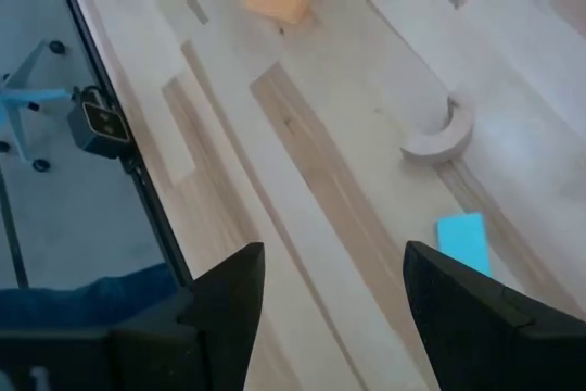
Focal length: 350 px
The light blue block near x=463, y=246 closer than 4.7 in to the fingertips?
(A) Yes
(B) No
B

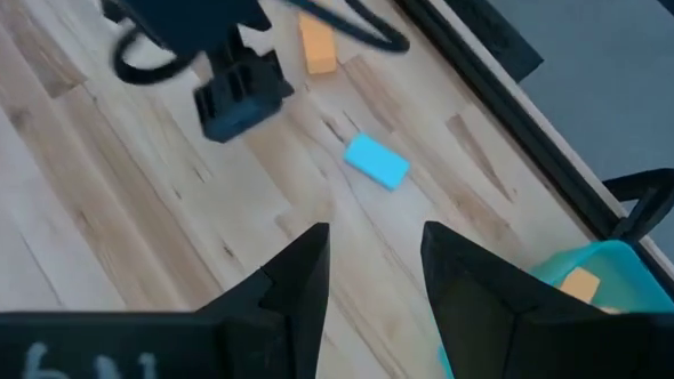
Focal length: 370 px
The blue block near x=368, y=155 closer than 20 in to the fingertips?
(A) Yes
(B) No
A

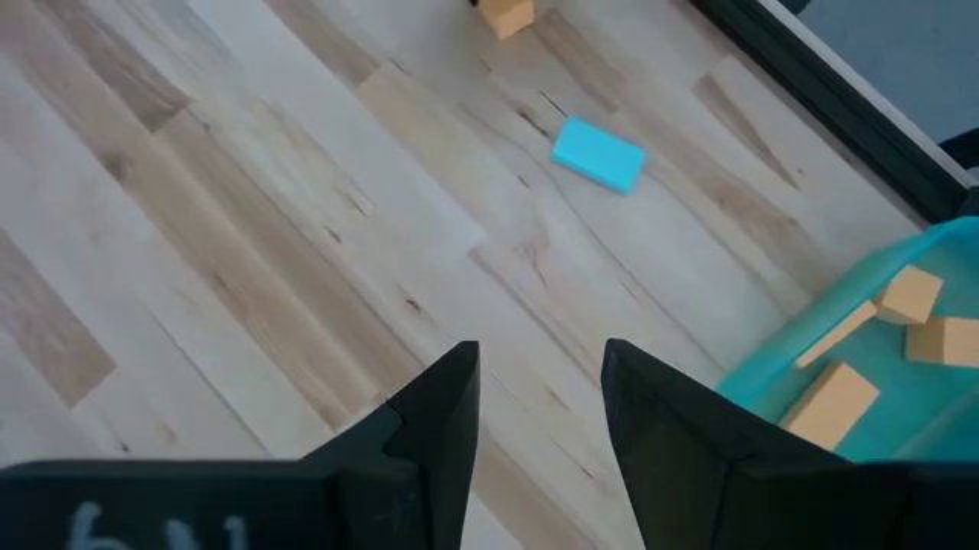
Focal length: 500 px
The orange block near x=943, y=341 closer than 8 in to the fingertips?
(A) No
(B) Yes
A

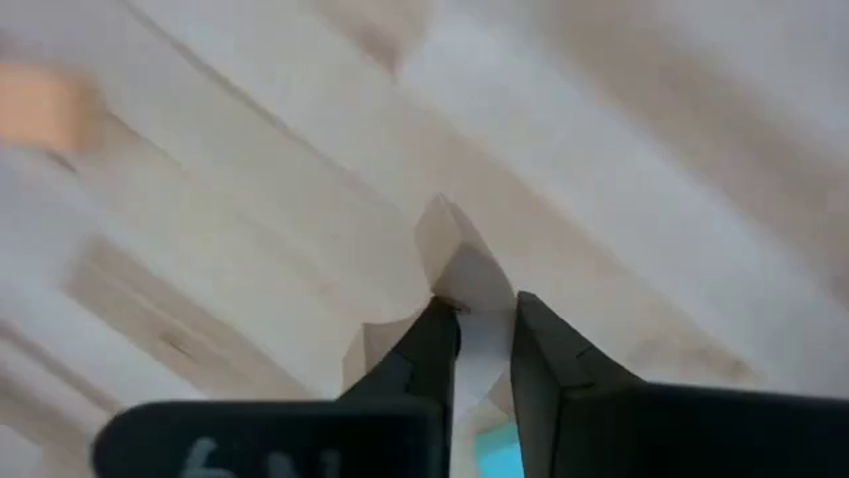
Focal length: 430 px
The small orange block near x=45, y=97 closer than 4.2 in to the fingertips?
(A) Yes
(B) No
B

